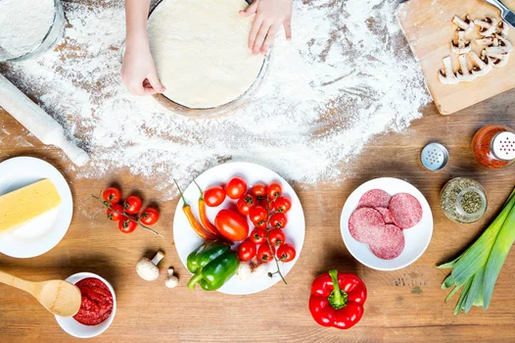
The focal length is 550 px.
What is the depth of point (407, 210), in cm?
94.2
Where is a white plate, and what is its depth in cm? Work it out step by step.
Pixel: (252, 178)
Edges: (186, 188), (298, 257)
Size in the image = √((298 − 186)² + (257 − 188)²) = 132 px
Actual size ≈ 22.6 cm
Depth = focal length × actual size / size in the image = 550 × 22.6 / 132 = 94.2 cm
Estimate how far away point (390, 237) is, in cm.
94.3
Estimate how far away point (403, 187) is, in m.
0.95
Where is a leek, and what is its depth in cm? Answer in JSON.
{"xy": [510, 219], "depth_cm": 95.4}
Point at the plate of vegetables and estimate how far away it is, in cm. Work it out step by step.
Pixel: (238, 228)
Edges: (203, 288), (273, 171)
Size in the image = √((273 − 203)² + (288 − 171)²) = 136 px
Actual size ≈ 23.3 cm
Depth = focal length × actual size / size in the image = 550 × 23.3 / 136 = 94.2 cm
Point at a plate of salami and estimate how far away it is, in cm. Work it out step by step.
Pixel: (386, 223)
Edges: (341, 216), (432, 231)
Size in the image = √((432 − 341)² + (231 − 216)²) = 92 px
Actual size ≈ 15.9 cm
Depth = focal length × actual size / size in the image = 550 × 15.9 / 92 = 95.1 cm
